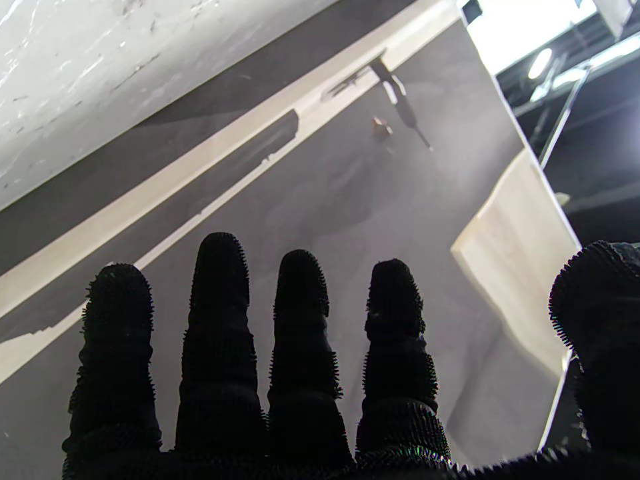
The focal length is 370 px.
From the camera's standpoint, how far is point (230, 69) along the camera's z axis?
2.180 ft

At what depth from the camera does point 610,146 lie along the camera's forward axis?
3.360 metres

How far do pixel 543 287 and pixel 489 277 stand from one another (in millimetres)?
248

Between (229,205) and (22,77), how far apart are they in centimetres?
36.4

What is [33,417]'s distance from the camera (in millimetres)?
417

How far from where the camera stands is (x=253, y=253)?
2.066 feet

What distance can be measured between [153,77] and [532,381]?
3.624 ft

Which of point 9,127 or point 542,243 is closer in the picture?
point 9,127

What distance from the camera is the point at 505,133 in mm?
1087

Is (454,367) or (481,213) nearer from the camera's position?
(454,367)

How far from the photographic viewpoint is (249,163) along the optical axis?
65.6 centimetres

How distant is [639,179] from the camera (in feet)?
10.672

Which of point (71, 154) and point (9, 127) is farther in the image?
point (71, 154)

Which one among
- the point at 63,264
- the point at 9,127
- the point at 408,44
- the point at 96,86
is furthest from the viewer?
the point at 408,44

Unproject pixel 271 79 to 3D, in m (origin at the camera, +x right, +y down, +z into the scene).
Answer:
(-0.097, -0.314, 0.711)

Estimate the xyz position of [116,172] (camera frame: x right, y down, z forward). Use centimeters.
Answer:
(-30.3, -10.0, 52.6)

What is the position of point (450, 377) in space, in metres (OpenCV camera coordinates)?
(0.291, 0.308, 0.830)

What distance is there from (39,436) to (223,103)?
0.560m

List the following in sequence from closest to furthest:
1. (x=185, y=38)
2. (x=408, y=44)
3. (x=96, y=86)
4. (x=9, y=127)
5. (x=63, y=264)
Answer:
(x=9, y=127)
(x=96, y=86)
(x=185, y=38)
(x=63, y=264)
(x=408, y=44)

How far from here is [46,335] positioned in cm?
44.0

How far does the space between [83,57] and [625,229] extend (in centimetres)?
412.7

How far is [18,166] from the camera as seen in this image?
1.240ft

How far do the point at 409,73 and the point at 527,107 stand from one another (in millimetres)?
3367
